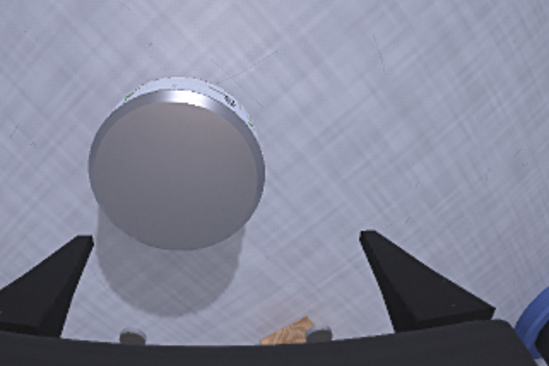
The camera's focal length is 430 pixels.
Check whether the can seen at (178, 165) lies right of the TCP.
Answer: no
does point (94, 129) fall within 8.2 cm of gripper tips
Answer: no
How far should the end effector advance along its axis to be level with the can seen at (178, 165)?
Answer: That'd be 7 cm.
